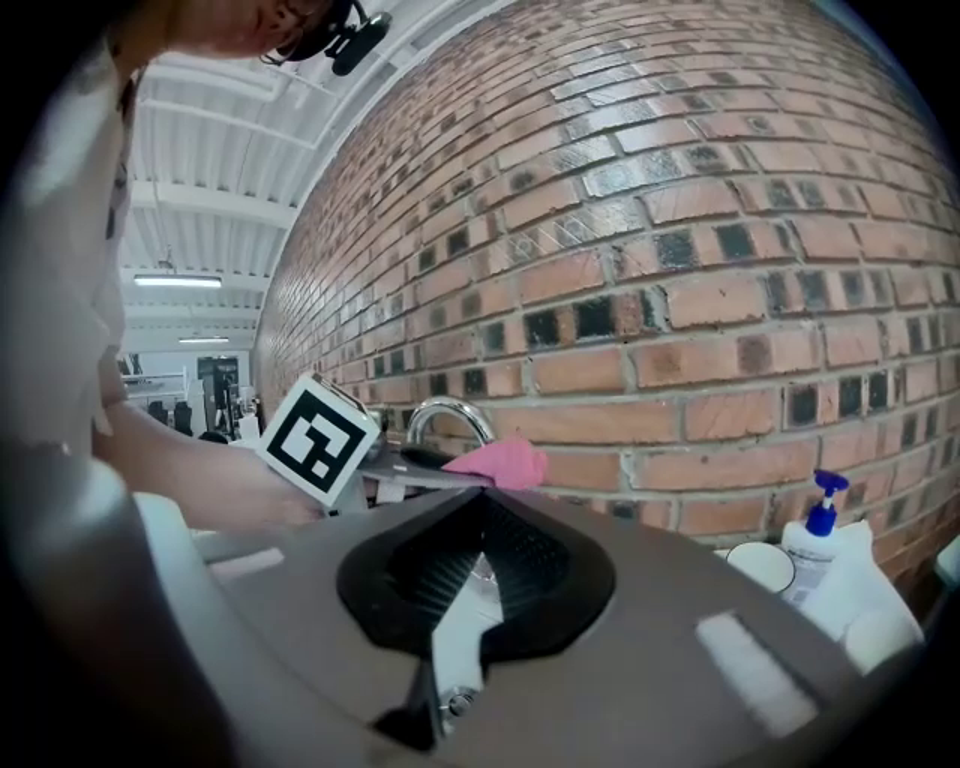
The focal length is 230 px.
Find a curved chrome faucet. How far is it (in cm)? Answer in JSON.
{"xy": [428, 408], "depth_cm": 28.3}
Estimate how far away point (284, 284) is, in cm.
133.8
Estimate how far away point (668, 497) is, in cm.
20.1
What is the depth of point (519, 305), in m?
0.299
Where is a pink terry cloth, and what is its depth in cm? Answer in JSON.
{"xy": [515, 465], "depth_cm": 19.9}
